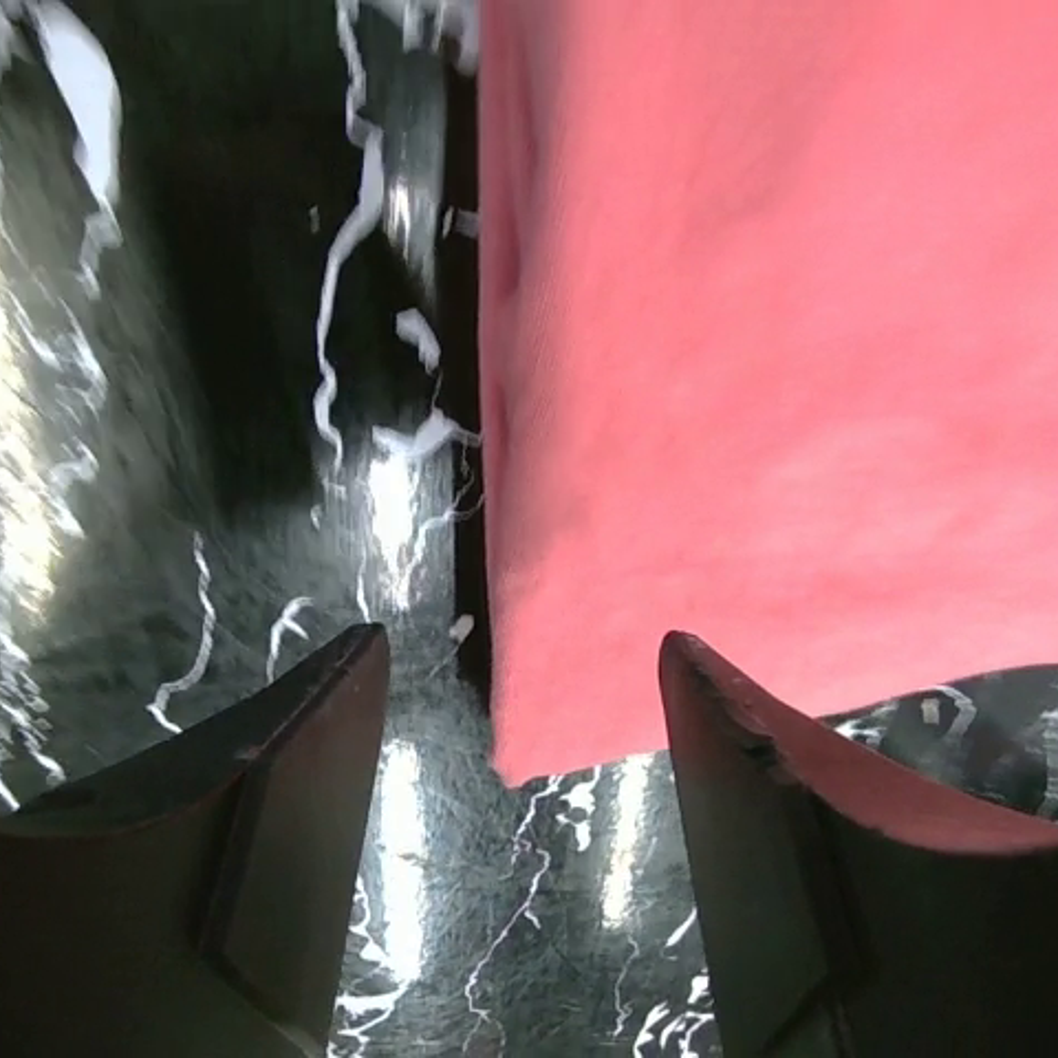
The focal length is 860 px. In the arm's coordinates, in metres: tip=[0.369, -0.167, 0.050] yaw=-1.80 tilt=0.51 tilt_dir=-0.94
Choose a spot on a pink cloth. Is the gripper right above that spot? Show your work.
Pink cloth: at (862, 285)
Spot straight below the gripper: (479, 574)
Gap right in the picture ≈ 0.068 m
Gap up in the picture ≈ 0.056 m
Picture right, in the arm's axes = (cos(yaw), sin(yaw)) = (cos(-1.80), sin(-1.80)) = (-0.227, -0.974)
Picture up, in the arm's axes = (-sin(yaw), cos(yaw)) = (0.974, -0.227)
Move = gap right × picture right + gap up × picture up = 0.068 × (-0.227, -0.974) + 0.056 × (0.974, -0.227) = (0.039, -0.079) m
Goal = tip + move = (0.369, -0.167) + (0.039, -0.079) = (0.408, -0.246) m
Length of the move = √(0.039² + (-0.079)²) = 0.088 m
Lined up (within 0.02 m)? 0.088 ≥ 0.02, so no
